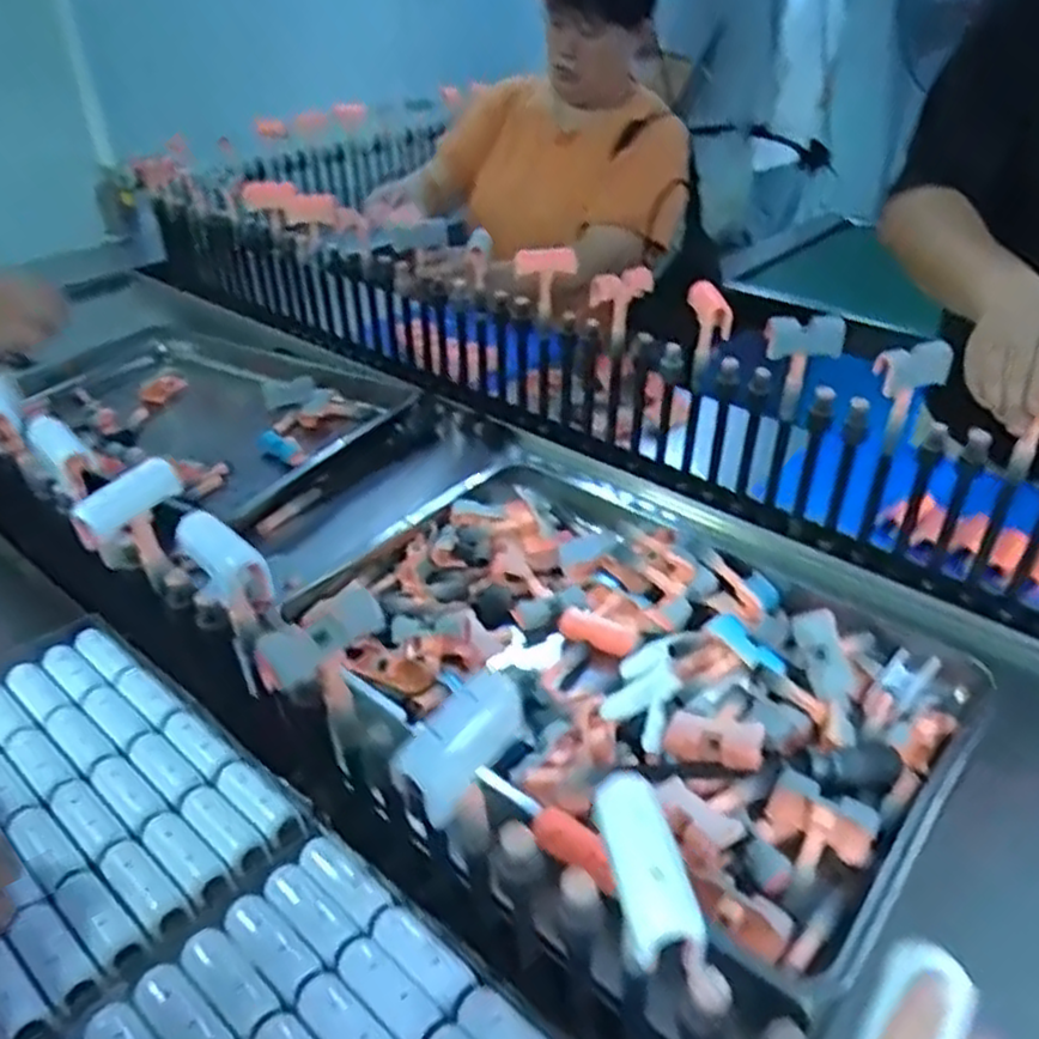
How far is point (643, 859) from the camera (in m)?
0.349
